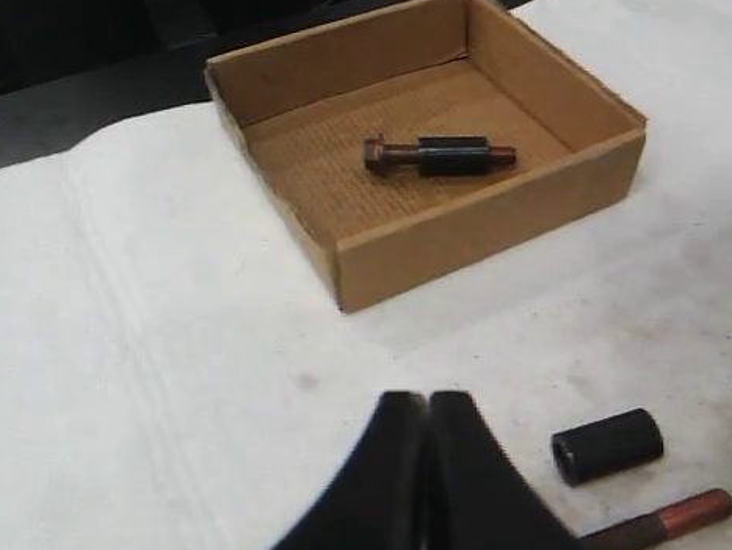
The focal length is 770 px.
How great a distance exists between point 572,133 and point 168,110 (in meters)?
0.216

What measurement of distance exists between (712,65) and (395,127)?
0.627 ft

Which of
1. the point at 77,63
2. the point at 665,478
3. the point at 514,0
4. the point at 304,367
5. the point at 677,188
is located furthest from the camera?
the point at 77,63

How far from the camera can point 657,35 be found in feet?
1.504

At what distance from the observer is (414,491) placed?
0.090m

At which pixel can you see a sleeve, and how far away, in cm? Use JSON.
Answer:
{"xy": [441, 154], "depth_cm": 37.0}

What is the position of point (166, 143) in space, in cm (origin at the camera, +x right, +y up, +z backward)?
(-10.3, 6.9, -40.8)

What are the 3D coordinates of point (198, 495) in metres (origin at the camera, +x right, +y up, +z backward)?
(-0.057, -0.075, -0.275)

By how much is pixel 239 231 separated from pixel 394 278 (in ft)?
0.278

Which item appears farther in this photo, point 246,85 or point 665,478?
point 246,85

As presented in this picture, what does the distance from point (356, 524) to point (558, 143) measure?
1.114ft

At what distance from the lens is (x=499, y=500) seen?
0.278ft

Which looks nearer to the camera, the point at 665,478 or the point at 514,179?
the point at 665,478

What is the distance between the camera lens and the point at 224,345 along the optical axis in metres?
0.318

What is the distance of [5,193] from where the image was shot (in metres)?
0.392

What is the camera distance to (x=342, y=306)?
1.055ft

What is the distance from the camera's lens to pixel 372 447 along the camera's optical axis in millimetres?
97

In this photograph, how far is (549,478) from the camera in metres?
0.269

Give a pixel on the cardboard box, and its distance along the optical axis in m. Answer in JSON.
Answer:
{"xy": [488, 227], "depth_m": 0.327}
